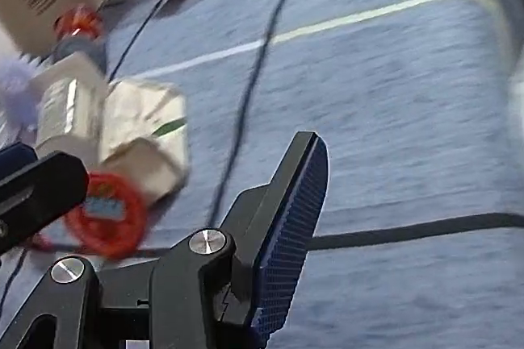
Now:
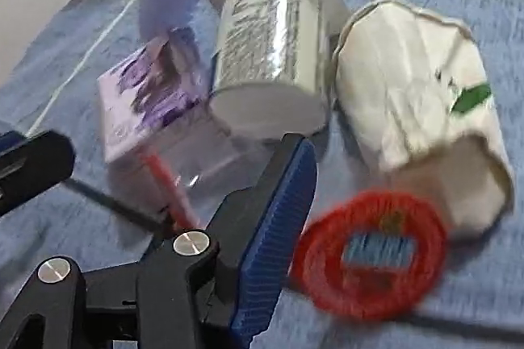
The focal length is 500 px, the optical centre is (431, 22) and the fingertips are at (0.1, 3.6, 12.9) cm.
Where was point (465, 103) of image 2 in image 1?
[162, 130]
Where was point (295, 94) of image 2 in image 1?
[76, 140]
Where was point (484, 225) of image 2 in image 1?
[163, 193]
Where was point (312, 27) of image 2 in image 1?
[85, 102]
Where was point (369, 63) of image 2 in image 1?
[109, 116]
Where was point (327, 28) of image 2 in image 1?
[99, 103]
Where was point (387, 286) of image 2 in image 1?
[116, 231]
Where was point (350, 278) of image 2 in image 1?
[93, 225]
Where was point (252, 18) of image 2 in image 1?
[53, 102]
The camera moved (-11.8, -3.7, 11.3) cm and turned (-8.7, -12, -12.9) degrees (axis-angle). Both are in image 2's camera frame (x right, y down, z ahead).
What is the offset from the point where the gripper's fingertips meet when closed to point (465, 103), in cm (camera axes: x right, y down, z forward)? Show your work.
Same point in image 1: (162, 130)
Lens distortion: too large to triangulate
Estimated depth ~ 17.5 cm
Right of the camera = (x - centre x) * depth / focal length = (465 - 431) * 17.5 / 500 = 1.2 cm
Down from the camera = (y - centre y) * depth / focal length = (103 - 22) * 17.5 / 500 = 2.8 cm
Offset = (right, down, depth) - fingertips = (1.2, 2.8, 17.5) - (0.1, 3.6, 12.9) = (1.1, -0.8, 4.6) cm
If I closed now, would that point be between the fingertips? no
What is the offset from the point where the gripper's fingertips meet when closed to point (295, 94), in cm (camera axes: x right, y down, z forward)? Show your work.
Same point in image 1: (76, 140)
Lens distortion: too large to triangulate
Estimated depth ~ 17.4 cm
Right of the camera ~ -4.9 cm
Down from the camera ~ 2.6 cm
Offset = (right, down, depth) - fingertips = (-4.9, 2.6, 17.4) - (0.1, 3.6, 12.9) = (-5.0, -1.0, 4.5) cm
If I closed now, would that point be between the fingertips? no
